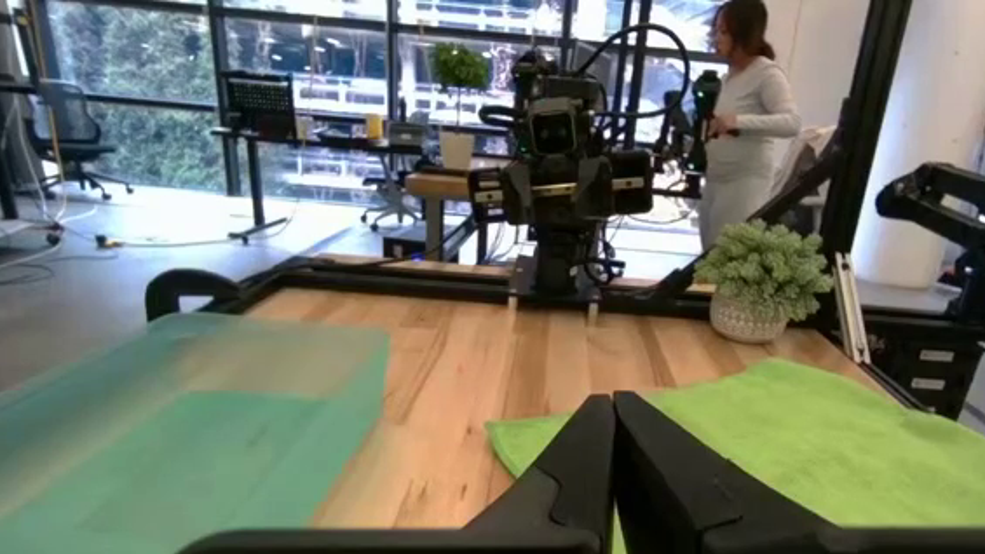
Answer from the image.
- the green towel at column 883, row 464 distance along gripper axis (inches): 11.5
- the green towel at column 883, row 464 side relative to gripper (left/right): right
